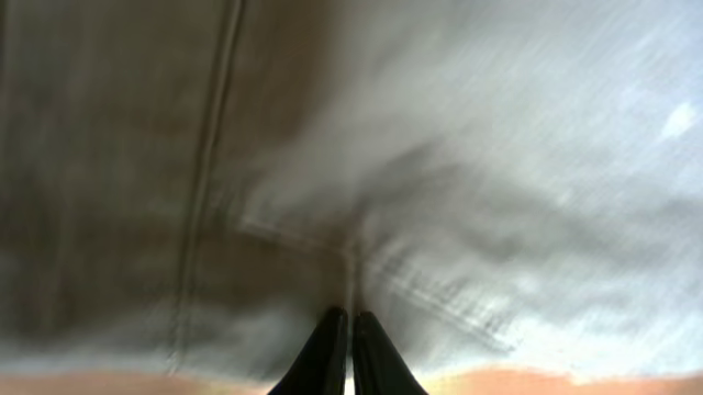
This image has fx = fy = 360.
Question: Check whether the distance from the camera to pixel (326, 255) exceeds 200 millimeters.
1: Yes
2: No
Answer: 2

Question: At what distance from the camera does pixel (405, 154) appear?
1: 92 millimeters
2: 58 millimeters
Answer: 1

Question: Estimate how far from the lens pixel (68, 213) is.
1: 51 millimeters
2: 89 millimeters
Answer: 2

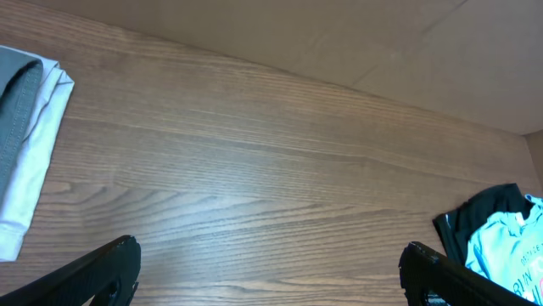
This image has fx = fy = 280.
Question: Check whether the distance from the camera to pixel (293, 227) exceeds 300 millimeters.
1: No
2: Yes
Answer: 2

Question: At what distance from the camera does pixel (529, 46) appear?
1: 459 millimeters
2: 1691 millimeters
3: 239 millimeters
4: 881 millimeters
Answer: 1

Question: Estimate how far from the lens pixel (286, 202) is.
1: 219 millimeters
2: 460 millimeters
Answer: 2

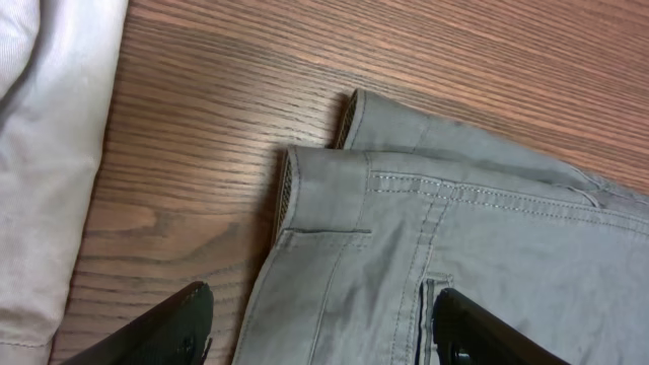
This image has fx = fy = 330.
Question: Check whether the distance from the camera to pixel (418, 158) exceeds 270 millimeters.
1: No
2: Yes
Answer: 1

Question: At what distance from the camera does pixel (403, 105) appear?
1: 183 millimeters
2: 97 millimeters
3: 345 millimeters
4: 649 millimeters
Answer: 1

Question: Estimate how far from the lens pixel (167, 292) is.
1: 319 millimeters
2: 165 millimeters
3: 616 millimeters
4: 1190 millimeters
Answer: 2

